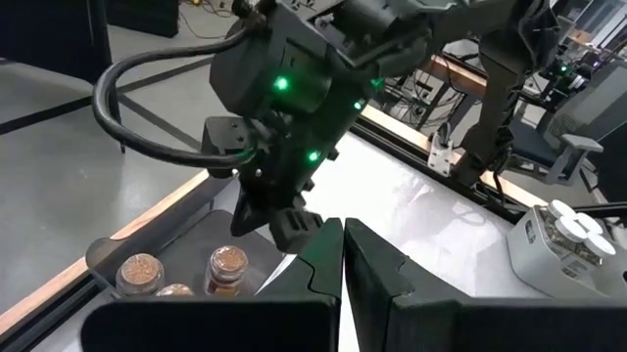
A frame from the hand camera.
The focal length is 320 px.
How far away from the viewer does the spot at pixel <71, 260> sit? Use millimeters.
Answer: 1088 millimeters
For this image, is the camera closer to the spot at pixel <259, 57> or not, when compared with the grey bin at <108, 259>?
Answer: yes
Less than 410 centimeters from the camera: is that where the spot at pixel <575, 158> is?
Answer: yes
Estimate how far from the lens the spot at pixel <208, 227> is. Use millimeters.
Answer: 412 millimeters
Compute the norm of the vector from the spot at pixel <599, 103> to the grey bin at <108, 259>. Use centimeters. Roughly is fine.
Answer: 256 centimeters
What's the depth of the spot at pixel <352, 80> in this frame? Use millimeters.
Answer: 228 millimeters
